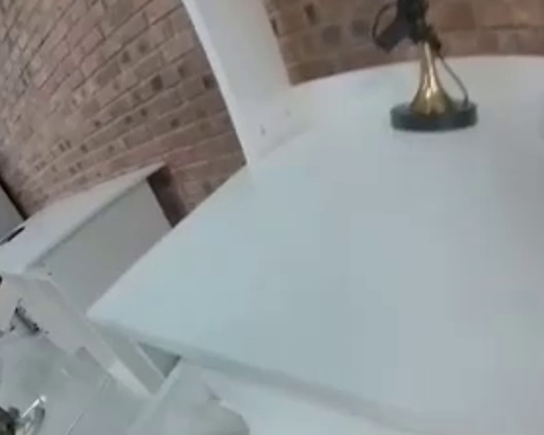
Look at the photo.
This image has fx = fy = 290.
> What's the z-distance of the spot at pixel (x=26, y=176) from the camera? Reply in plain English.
Maybe 1505 mm.
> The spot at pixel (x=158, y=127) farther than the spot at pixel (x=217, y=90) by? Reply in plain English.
Approximately 140 mm.
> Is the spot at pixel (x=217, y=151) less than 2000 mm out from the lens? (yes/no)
Yes
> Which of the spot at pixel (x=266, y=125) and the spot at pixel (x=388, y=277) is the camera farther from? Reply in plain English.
The spot at pixel (x=266, y=125), by depth.
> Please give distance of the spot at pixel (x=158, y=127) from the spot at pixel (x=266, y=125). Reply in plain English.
About 555 mm, straight-line.
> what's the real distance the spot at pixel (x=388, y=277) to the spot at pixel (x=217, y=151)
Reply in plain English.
It comes to 800 mm.
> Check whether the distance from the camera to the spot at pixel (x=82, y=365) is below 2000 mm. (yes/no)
Yes
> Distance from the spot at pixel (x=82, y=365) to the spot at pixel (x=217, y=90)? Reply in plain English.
Roughly 1491 mm.
